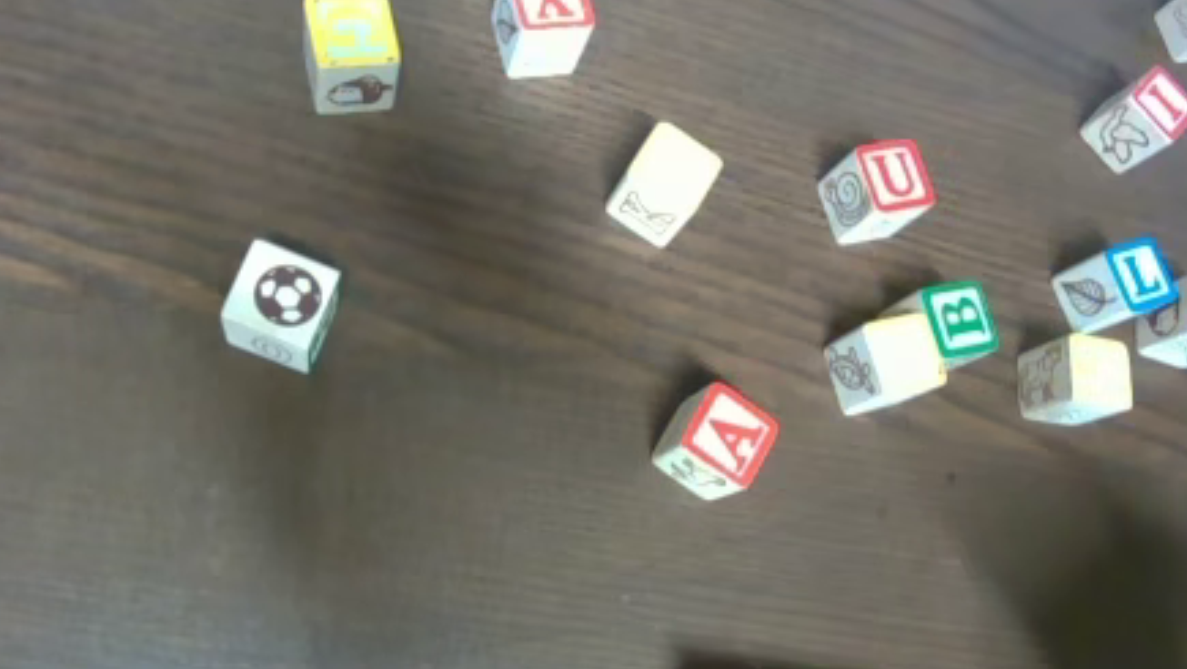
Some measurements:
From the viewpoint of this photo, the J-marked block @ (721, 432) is 12.5 inches away.
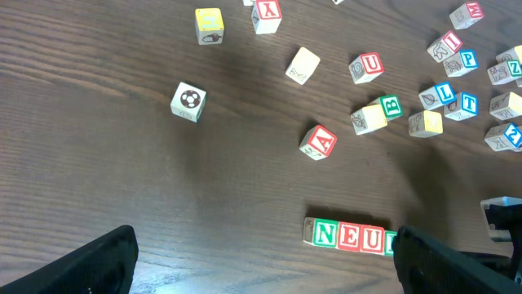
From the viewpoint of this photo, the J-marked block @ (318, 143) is 12.4 inches away.
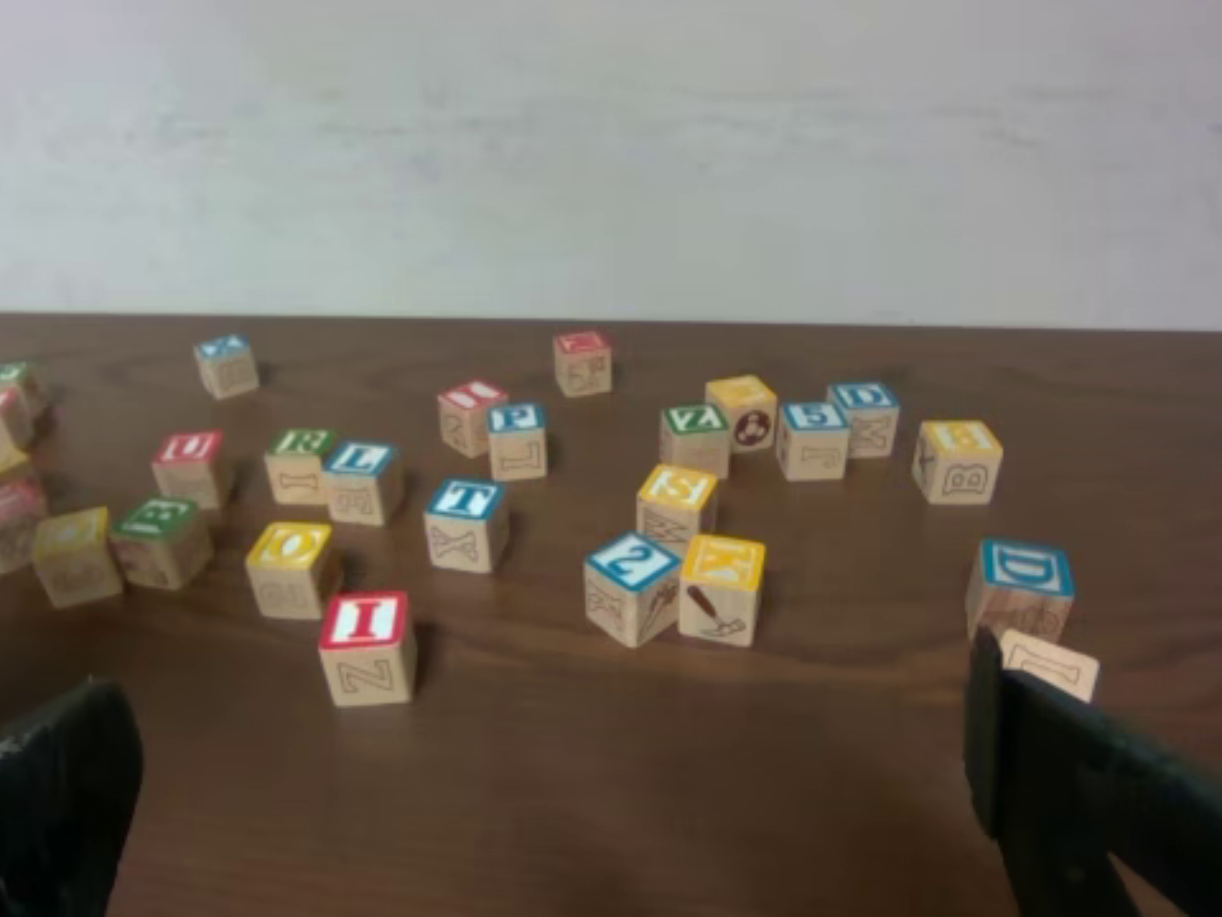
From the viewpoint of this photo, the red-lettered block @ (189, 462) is 16.3 inches away.
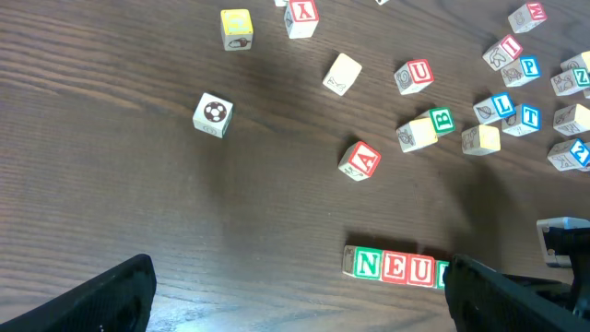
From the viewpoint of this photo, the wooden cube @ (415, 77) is 14.0 inches away.
